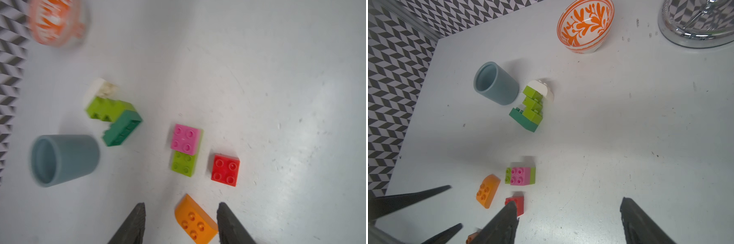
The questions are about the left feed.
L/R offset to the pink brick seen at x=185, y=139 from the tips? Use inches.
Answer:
0.6 inches right
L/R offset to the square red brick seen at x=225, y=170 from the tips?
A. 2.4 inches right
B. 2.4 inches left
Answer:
A
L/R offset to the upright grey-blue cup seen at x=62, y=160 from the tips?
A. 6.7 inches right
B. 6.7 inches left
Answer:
B
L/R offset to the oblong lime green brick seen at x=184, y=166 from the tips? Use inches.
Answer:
0.5 inches right
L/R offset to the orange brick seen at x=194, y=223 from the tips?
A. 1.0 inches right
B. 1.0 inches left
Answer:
A
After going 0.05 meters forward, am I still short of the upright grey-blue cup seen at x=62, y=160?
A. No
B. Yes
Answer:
B
